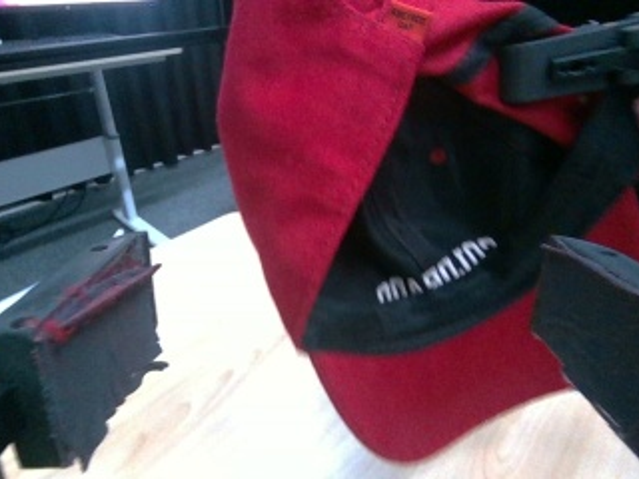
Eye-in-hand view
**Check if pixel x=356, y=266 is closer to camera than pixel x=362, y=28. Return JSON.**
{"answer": false}

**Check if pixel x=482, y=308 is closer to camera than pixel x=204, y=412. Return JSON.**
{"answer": true}

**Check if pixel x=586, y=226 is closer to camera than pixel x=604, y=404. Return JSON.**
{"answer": false}

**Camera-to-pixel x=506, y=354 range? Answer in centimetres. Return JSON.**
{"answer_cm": 25.7}

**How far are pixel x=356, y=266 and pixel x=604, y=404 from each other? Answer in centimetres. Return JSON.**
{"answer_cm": 15.7}

